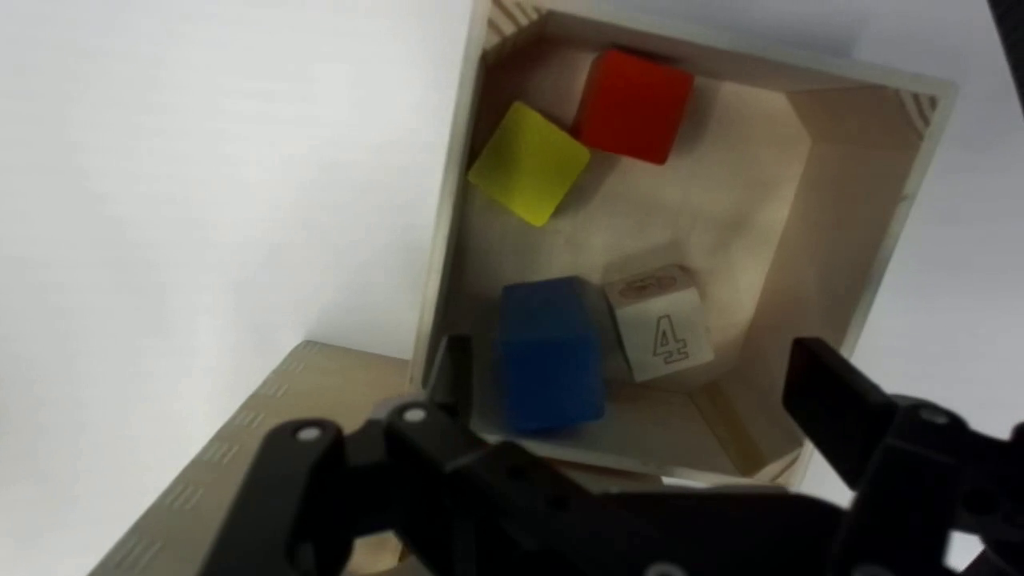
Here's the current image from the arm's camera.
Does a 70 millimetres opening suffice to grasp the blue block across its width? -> yep
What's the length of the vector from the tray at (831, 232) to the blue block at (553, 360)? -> 104 millimetres
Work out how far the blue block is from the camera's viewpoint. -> 182 millimetres
